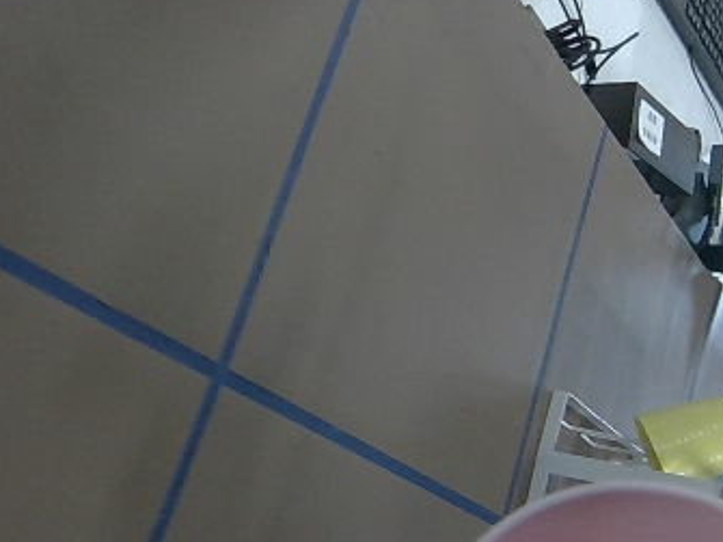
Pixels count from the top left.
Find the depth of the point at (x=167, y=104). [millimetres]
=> 530 mm from the camera.
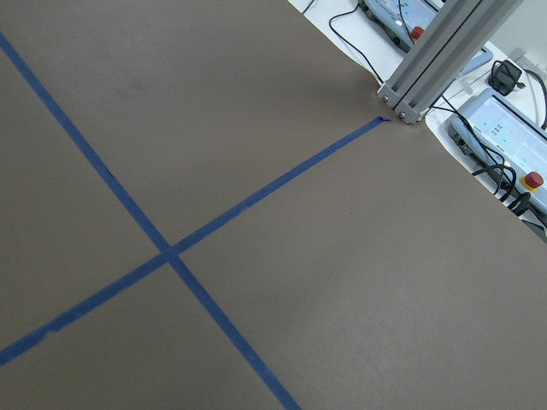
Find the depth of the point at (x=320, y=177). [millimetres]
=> 441 mm from the camera.
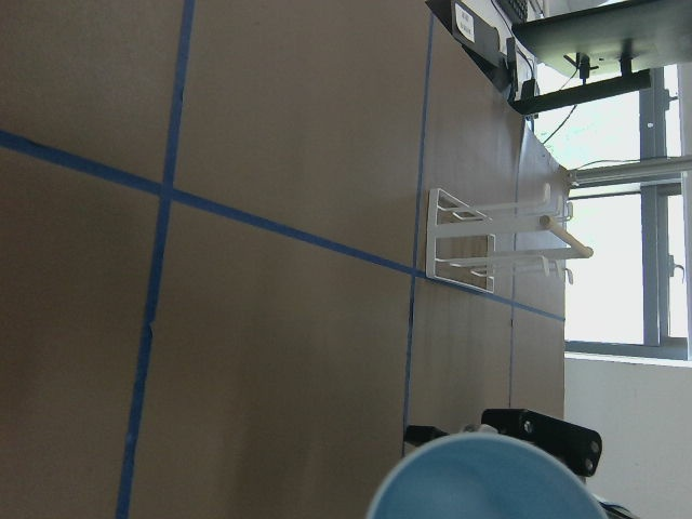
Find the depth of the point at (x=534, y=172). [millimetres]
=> 1158 mm from the camera.
